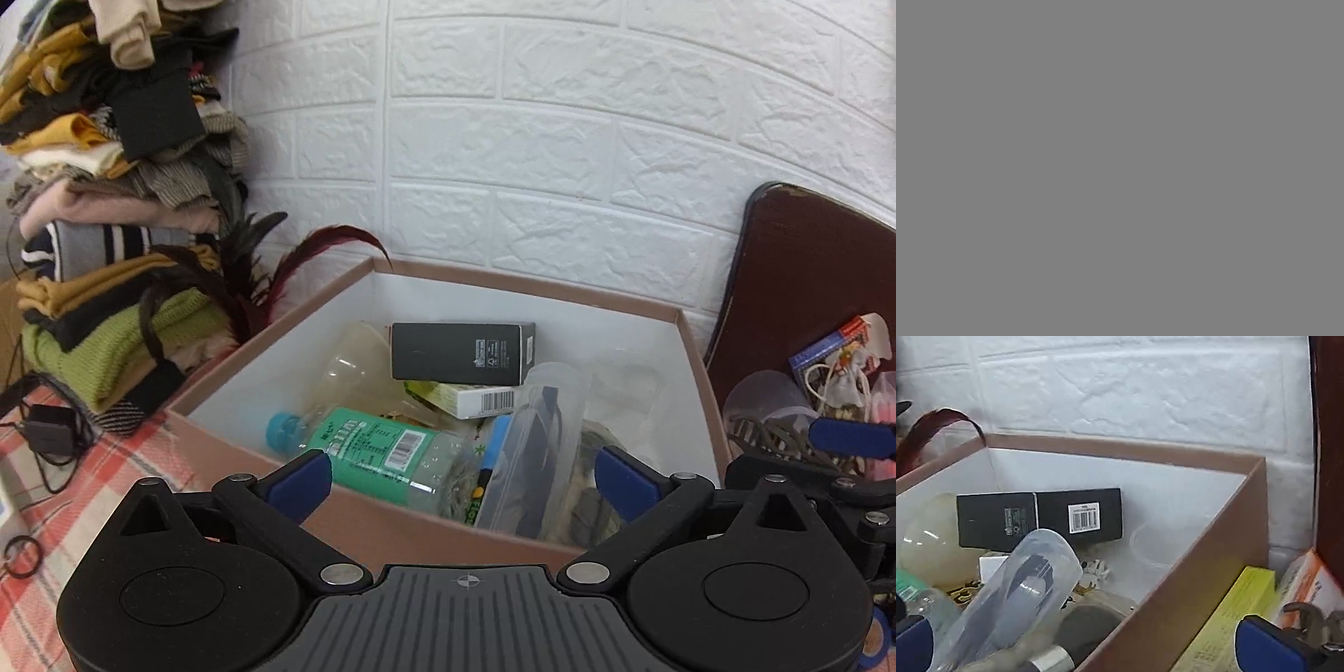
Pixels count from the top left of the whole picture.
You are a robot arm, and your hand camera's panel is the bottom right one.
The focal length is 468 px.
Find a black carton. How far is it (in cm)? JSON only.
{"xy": [1041, 511], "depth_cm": 32.7}
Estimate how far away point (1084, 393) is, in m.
0.374
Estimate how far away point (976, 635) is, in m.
0.256
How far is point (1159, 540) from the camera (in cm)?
39.1
